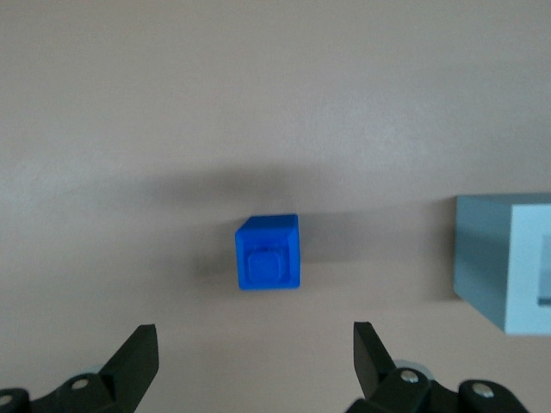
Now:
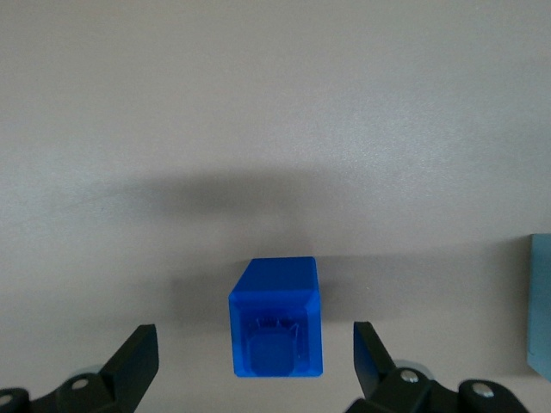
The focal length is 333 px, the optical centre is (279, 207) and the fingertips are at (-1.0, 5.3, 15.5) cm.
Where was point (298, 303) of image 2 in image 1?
[283, 236]
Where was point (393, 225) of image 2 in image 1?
[355, 189]
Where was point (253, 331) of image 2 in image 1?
[252, 252]
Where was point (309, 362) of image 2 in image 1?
[289, 276]
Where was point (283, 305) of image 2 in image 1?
[273, 238]
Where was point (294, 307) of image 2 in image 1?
[280, 239]
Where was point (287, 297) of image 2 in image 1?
[276, 232]
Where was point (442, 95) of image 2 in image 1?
[391, 91]
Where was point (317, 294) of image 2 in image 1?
[296, 231]
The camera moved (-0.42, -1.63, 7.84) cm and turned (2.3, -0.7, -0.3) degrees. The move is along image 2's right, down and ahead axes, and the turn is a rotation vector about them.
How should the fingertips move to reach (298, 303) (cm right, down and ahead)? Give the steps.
Match in image 1: (283, 236)
Lens distortion: small
Without the rotation = (283, 236) rotated by (-2.3, 0.7, 0.3) degrees = (287, 250)
Disparity in y = 250 - 303 = -53 px
Pixels from centre = 250 - 207 = 43 px
Depth = (focal length × move down - pixels from centre × move ahead) / disparity = (333 × (-1.63) - 43 × 7.84) / (-53) = (-542.79 - 337.12) / (-53) = -879.91 / (-53) = 16.6 cm
Right of the camera = (x - centre x) × depth / focal length = (298 - 279) × 16.6 / 333 = 0.9 cm
Down from the camera = (y - centre y) × depth / focal length = (303 - 207) × 16.6 / 333 = 4.8 cm
Offset = (right, down, depth) - fingertips = (0.9, 4.8, 16.6) - (-1.0, 5.3, 15.5) = (1.9, -0.5, 1.1) cm
Between the fingers? maybe
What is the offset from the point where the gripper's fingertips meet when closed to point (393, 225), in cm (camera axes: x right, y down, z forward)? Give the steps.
Match in image 1: (355, 189)
Lens distortion: small
Without the rotation = (355, 189) rotated by (-2.3, 0.7, 0.3) degrees = (359, 203)
Disparity in x = 359 - 393 = -34 px
Pixels from centre = 359 - 279 = 80 px
Depth = (focal length × move right - pixels from centre × move ahead) / disparity = (333 × (-0.42) - 80 × 7.84) / (-34) = (-139.86 - 627.2) / (-34) = -767.06 / (-34) = 22.6 cm
Right of the camera = (x - centre x) × depth / focal length = (393 - 279) × 22.6 / 333 = 7.7 cm
Down from the camera = (y - centre y) × depth / focal length = (225 - 207) × 22.6 / 333 = 1.2 cm
Offset = (right, down, depth) - fingertips = (7.7, 1.2, 22.6) - (-1.0, 5.3, 15.5) = (8.7, -4.1, 7.1) cm
Between the fingers? no
